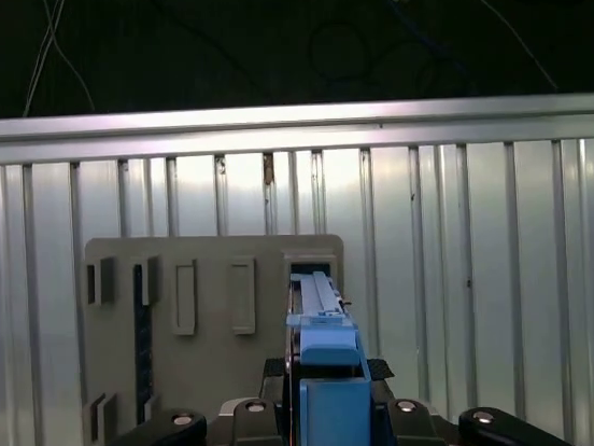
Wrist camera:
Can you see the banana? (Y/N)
N
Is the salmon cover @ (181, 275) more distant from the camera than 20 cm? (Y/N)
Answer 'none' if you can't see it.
none
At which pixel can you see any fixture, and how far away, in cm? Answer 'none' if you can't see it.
(212, 306), 34.3 cm
